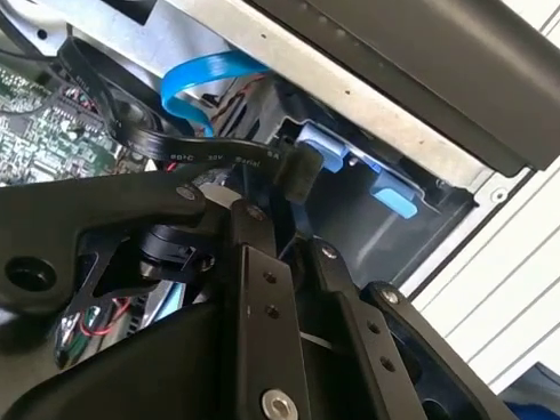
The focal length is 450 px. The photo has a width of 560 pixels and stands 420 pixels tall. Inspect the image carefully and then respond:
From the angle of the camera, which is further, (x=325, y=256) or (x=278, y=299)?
(x=325, y=256)

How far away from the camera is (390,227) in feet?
0.64

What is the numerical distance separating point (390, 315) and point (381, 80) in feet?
0.21

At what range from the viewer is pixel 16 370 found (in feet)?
0.21

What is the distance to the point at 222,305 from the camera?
9.1 centimetres

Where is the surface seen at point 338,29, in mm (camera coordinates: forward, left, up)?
(119, -15, 47)

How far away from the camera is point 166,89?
137 mm

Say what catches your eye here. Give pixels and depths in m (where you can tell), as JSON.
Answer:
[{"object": "flat black wire", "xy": [169, 147]}, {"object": "small black plug", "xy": [302, 169], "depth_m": 0.121}]

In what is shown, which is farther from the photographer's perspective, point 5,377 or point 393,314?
point 393,314

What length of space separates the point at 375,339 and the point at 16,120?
26.9 cm

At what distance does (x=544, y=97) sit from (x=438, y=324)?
0.952 feet

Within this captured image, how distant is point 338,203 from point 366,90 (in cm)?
11.8

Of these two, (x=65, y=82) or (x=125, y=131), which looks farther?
(x=65, y=82)

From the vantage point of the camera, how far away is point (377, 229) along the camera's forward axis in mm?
201

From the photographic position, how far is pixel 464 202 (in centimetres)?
15.5

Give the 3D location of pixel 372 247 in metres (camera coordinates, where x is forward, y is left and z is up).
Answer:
(0.200, -0.040, -0.016)

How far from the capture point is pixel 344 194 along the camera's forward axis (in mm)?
241

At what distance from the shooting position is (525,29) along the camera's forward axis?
0.13 meters
